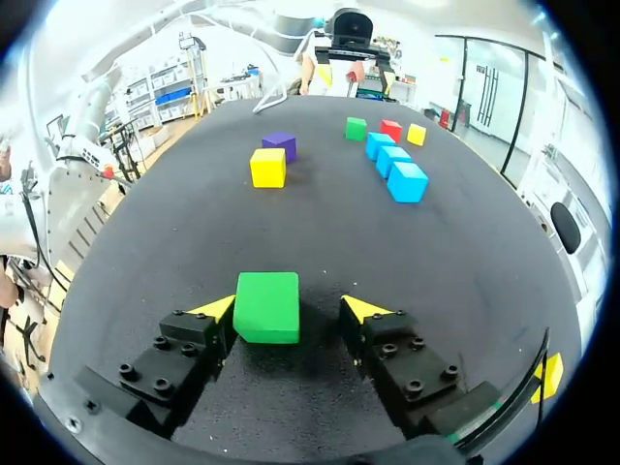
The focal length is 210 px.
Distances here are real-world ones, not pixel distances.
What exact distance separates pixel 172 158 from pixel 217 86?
6.840 feet

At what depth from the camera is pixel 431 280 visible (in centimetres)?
12.2

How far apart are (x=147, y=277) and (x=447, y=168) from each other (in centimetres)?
39.5

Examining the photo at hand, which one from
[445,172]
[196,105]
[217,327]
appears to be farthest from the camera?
[196,105]

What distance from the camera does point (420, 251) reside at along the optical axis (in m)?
0.141

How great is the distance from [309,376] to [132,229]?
207mm

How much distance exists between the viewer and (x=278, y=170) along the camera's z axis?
188 mm

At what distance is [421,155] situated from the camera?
0.271 metres

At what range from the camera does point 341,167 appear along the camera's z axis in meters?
0.232

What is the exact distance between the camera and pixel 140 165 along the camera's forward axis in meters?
2.042

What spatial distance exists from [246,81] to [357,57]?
2053 mm

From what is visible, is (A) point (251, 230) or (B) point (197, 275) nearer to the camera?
(B) point (197, 275)

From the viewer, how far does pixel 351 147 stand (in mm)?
273

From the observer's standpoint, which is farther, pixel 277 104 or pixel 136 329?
pixel 277 104

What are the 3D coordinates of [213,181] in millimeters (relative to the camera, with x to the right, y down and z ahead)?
(-93, -49, 215)

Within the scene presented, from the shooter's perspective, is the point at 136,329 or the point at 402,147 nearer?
the point at 136,329

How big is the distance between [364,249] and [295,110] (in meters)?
0.404

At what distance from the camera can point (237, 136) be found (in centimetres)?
31.7

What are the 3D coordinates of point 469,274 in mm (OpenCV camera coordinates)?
(143, 41, 121)

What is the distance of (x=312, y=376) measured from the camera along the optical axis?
85 millimetres

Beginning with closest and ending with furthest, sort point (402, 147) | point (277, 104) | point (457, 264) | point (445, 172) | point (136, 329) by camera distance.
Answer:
point (136, 329) → point (457, 264) → point (445, 172) → point (402, 147) → point (277, 104)

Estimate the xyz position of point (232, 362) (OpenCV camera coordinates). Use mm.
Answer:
(-35, 76, 90)

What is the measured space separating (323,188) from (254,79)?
2.439 metres
